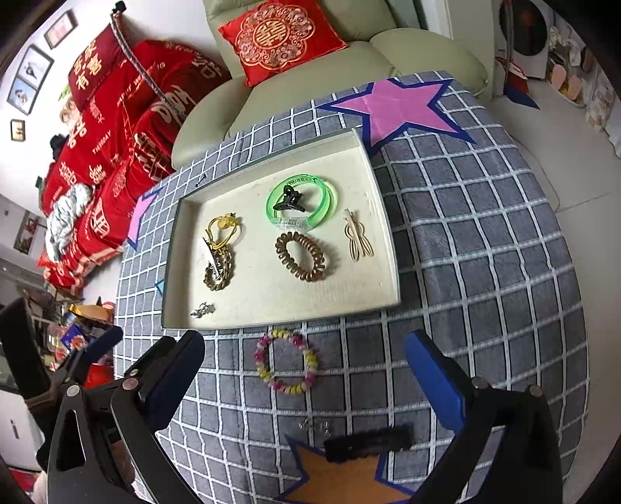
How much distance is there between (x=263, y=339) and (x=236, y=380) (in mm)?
65

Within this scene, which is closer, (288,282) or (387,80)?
(288,282)

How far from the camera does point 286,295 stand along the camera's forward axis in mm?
251

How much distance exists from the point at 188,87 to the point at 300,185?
3.700ft

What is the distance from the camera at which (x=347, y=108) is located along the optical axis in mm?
310

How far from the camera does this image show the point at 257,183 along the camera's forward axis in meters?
0.322

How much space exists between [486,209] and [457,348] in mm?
146

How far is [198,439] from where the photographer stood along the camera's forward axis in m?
0.237

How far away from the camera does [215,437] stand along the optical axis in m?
0.228

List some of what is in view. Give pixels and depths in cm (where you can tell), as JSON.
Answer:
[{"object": "cream tray", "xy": [380, 240], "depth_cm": 22.9}, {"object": "black hair clip", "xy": [369, 442], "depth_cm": 16.9}, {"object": "brown coil tie", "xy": [303, 260]}, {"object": "gold hairpin", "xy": [357, 239], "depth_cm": 23.8}, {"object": "pink-yellow bead bracelet", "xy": [287, 361]}, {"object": "green bangle", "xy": [324, 213]}]

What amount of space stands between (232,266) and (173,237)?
0.124 meters

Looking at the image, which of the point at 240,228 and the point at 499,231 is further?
the point at 240,228

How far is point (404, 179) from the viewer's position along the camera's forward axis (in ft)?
0.785

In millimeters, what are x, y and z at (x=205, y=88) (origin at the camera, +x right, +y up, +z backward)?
(-546, 968, -964)

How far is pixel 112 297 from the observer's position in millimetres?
1489

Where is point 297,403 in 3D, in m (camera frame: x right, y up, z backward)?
(-0.007, -0.138, -0.211)

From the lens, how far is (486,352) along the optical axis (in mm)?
157

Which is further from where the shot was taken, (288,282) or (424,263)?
(288,282)
